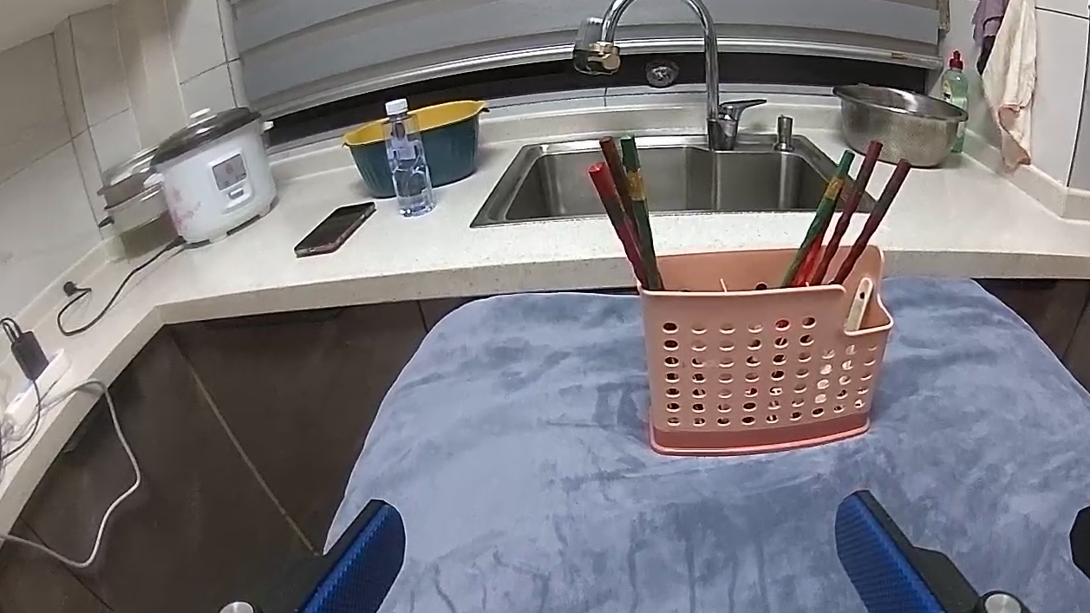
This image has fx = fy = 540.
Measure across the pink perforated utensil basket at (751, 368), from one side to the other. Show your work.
Actual size ≈ 15.6 cm
Edge pixels: (762, 250), (776, 449)
Apparent size = √((776 − 762)² + (449 − 250)²) = 199 px
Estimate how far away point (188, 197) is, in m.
0.741
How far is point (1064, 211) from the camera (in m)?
0.640
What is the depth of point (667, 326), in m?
0.356
